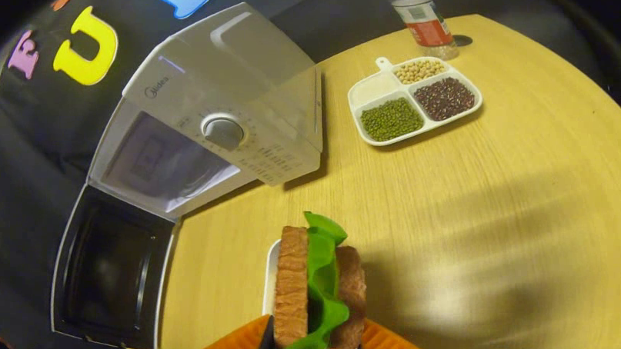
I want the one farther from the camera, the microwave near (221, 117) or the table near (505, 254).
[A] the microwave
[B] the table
A
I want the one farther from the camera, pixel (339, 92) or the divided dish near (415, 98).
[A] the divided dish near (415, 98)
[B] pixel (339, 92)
B
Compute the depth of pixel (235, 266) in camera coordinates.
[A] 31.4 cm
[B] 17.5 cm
A
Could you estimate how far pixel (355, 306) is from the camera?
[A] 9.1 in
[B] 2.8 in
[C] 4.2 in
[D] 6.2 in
C
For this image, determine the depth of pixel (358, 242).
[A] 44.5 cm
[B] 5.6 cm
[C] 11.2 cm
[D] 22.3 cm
D
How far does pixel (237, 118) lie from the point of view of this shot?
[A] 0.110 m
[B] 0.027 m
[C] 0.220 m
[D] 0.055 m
C
